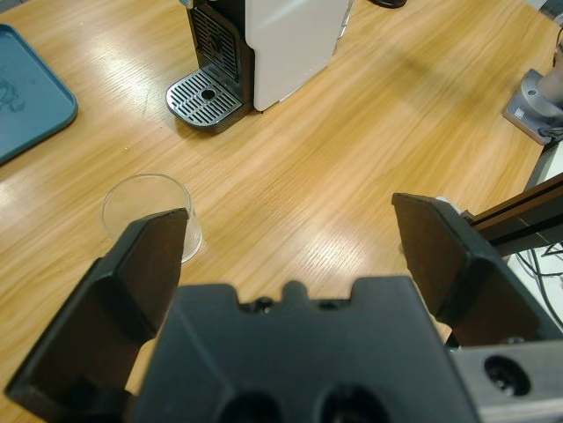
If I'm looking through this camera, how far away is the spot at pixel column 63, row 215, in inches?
Estimated at 11.5 in.
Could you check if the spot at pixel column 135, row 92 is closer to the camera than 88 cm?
Yes
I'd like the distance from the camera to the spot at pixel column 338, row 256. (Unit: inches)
About 13.0 in from the camera.
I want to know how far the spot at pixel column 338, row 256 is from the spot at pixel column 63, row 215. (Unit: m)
Around 0.324 m.
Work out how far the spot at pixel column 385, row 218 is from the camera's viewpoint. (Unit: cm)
36.1 cm or so.
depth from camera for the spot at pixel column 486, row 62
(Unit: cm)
Depth: 52.5 cm.
